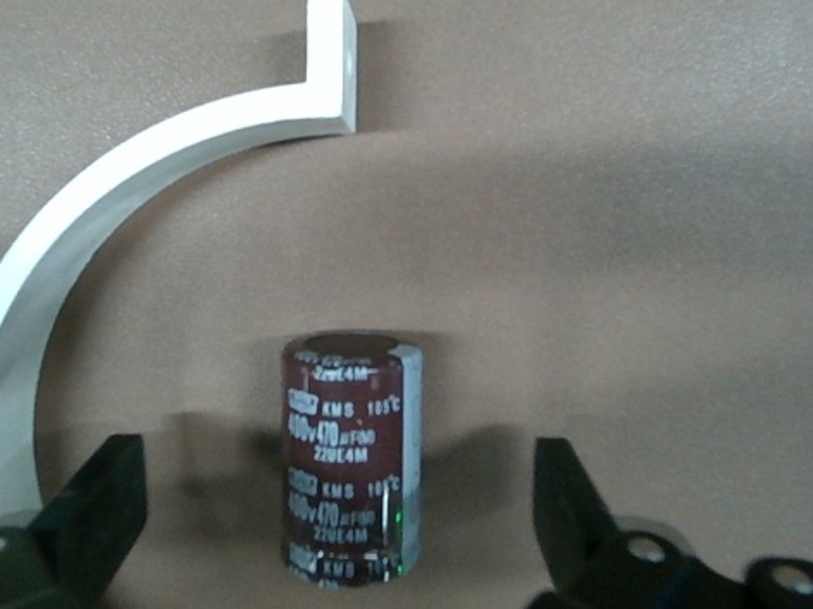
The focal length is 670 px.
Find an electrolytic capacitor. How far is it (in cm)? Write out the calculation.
Pixel: (350, 456)
Edges: (351, 339), (351, 585)
Apparent size = 585 − 339 = 246 px
Actual size ≈ 4.9 cm
Depth = focal length × actual size ÷ apparent size = 670 × 4.9 ÷ 246 = 13.3 cm
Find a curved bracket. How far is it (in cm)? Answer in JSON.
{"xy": [42, 277], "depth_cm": 14.0}
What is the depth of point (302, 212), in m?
0.156
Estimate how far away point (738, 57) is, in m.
0.150
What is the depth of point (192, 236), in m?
0.158
